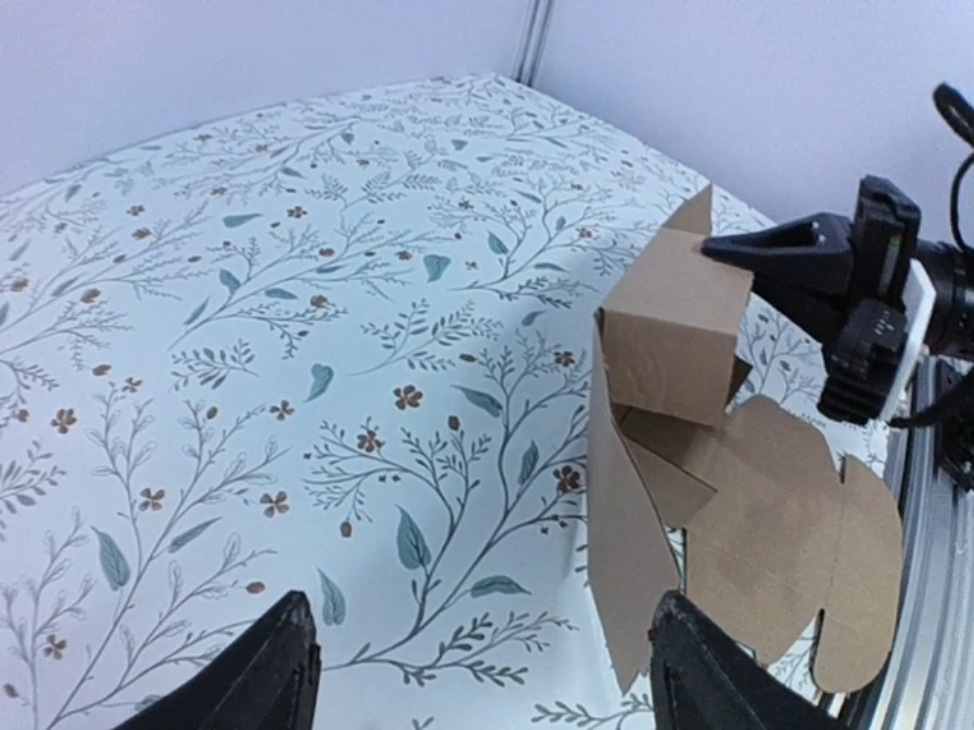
If a spotlight crossed the photo starting at the left edge, would it light the cardboard seen at <793, 539> after or before lighting the centre? after
To slide the cardboard seen at <793, 539> to the horizontal centre of the photo, which way should it move, right or left? left
